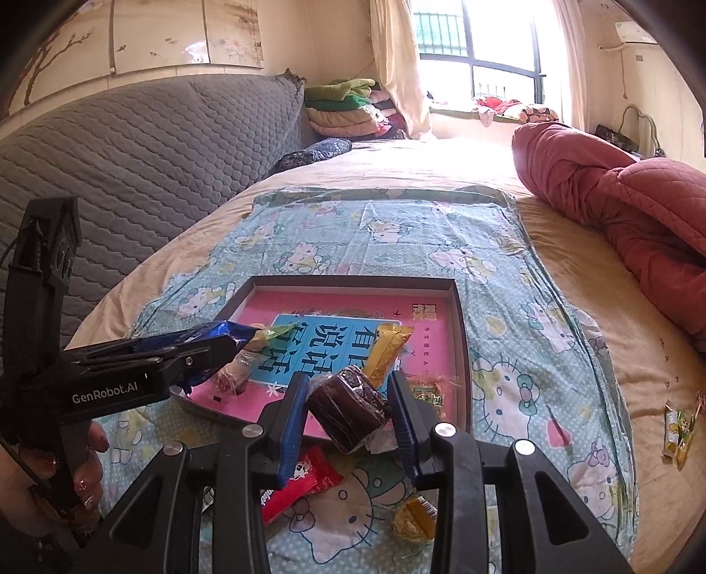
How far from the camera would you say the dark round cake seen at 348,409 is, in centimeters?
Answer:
about 9.8 centimeters
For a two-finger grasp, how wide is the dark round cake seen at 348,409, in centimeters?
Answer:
about 2.7 centimeters
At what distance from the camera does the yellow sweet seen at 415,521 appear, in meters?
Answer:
about 0.142 meters
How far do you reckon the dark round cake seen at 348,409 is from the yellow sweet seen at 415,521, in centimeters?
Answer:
about 12.7 centimeters
